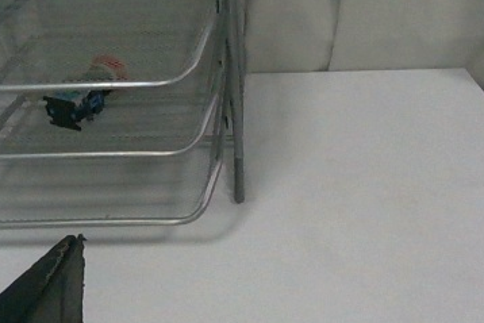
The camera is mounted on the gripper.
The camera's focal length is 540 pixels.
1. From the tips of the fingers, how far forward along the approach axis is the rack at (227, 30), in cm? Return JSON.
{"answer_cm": 38.2}
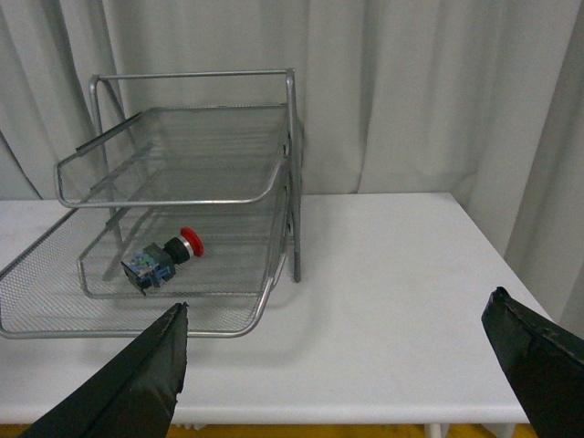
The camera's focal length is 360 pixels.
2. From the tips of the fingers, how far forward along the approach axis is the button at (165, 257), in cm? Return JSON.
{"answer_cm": 23.0}
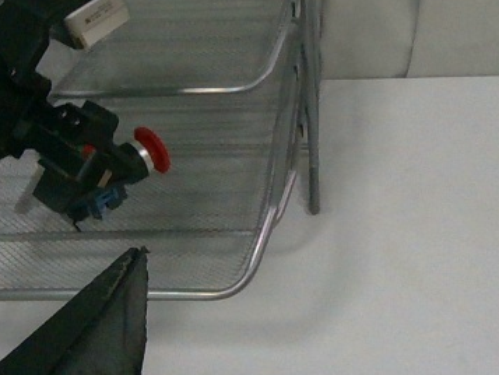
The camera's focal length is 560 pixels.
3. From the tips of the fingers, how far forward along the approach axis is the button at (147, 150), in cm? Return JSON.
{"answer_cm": 23.6}
